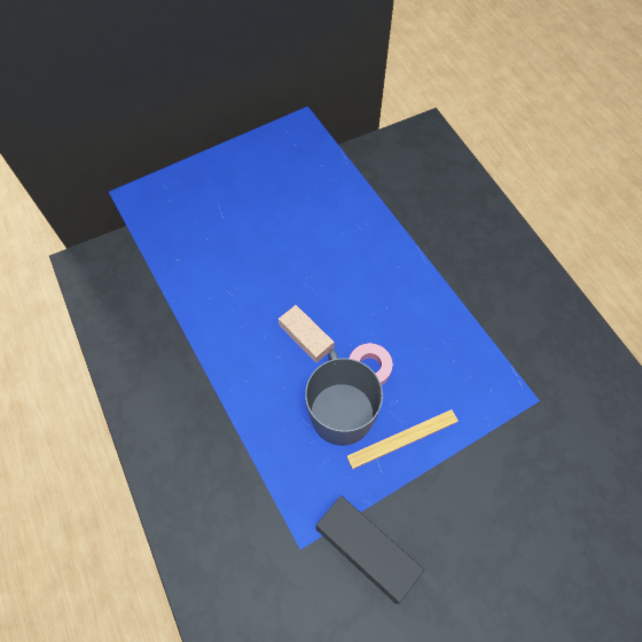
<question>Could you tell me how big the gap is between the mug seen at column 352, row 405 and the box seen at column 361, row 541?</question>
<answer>about 6.9 centimeters</answer>
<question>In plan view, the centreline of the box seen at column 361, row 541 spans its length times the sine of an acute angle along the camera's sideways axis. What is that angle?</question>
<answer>about 48°</answer>
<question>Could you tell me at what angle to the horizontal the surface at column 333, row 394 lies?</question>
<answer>about 0°</answer>
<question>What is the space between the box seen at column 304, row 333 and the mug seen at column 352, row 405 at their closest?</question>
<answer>about 2.1 centimeters</answer>
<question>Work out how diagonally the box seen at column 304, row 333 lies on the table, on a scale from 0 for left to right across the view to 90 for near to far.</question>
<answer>about 47°</answer>
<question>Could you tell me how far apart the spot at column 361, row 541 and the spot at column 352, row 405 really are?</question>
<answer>about 18.8 centimeters</answer>
